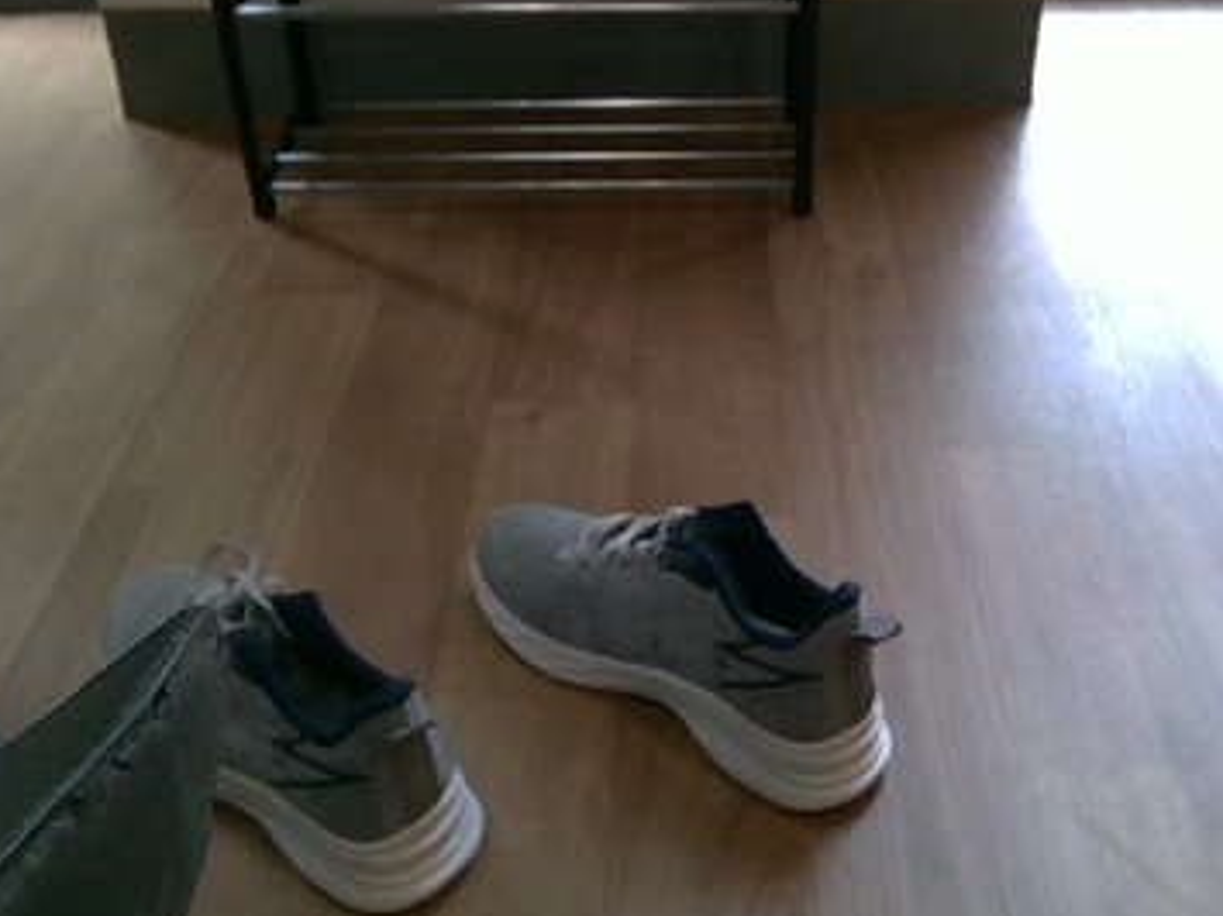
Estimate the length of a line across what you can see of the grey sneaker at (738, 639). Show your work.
Real size ≈ 24.1 cm
Edge pixels: (509, 509), (883, 722)
Size in the image = sqrt((883 - 509)^2 + (722 - 509)^2) = 430 px
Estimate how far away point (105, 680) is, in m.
0.088
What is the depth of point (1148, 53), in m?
1.548
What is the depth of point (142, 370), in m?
1.026
